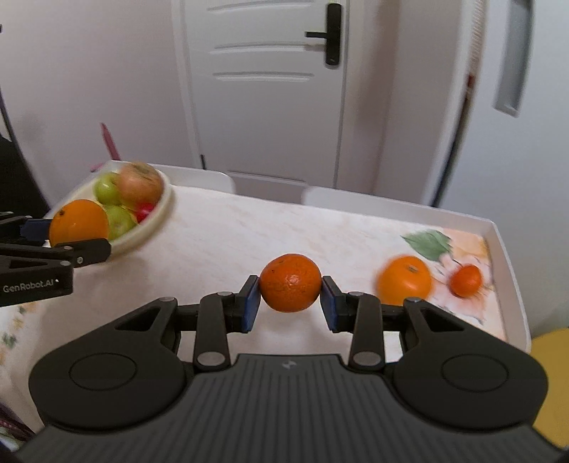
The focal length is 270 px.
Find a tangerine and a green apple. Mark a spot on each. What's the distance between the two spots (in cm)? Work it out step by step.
Tangerine: pixel (291, 280), depth ≈ 12.3 cm
Green apple: pixel (121, 222), depth ≈ 27.8 cm
Gap across the image ≈ 20.7 cm
Depth gap = 27.8 - 12.3 = 15.5 cm
Straight-line distance = sqrt(gap across the image^2 + depth gap^2) = sqrt(20.7^2 + 15.5^2) = 25.9 cm
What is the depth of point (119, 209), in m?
0.286
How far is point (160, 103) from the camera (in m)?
1.080
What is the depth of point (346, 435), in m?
0.034
